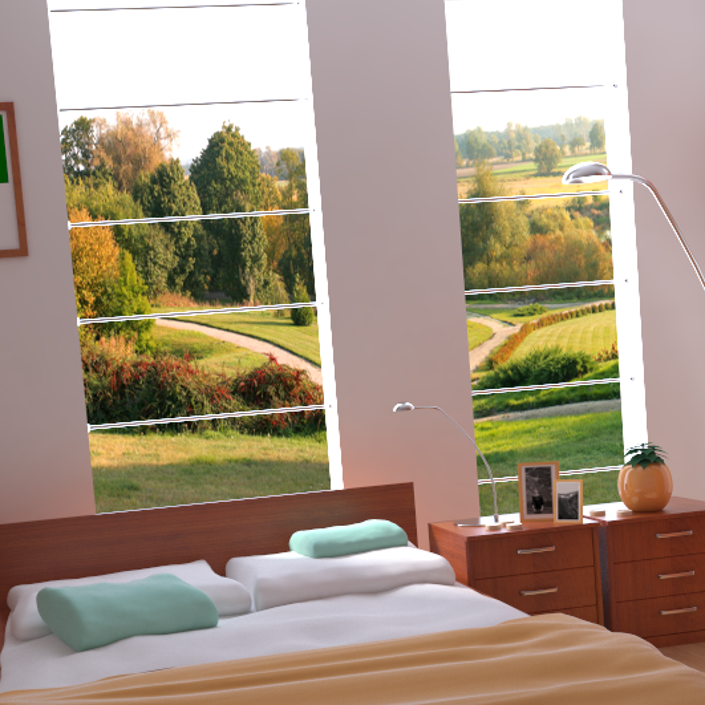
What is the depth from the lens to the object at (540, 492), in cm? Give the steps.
Edge pixels: (538, 462), (540, 521)
True span parallel to the image plane ~ 19.0 cm
Span in pixels = sqrt((540 - 538)**2 + (521 - 462)**2) = 59 px
Focal length ~ 1180 px
Depth = focal length * true span / span in pixels = 1180 * 19.0 / 59 = 380.0 cm
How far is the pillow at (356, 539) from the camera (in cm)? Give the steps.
Edge pixels: (289, 548), (403, 530)
True span parallel to the image plane ~ 37.0 cm
Span in pixels = sqrt((403 - 289)**2 + (548 - 530)**2) = 115 px
Depth = focal length * true span / span in pixels = 1180 * 37.0 / 115 = 379.7 cm
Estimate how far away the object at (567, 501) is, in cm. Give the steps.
Edge pixels: (569, 480), (569, 523)
True span parallel to the image plane ~ 13.6 cm
Span in pixels = 523 - 480 = 43 px
Depth = focal length * true span / span in pixels = 1180 * 13.6 / 43 = 373.2 cm
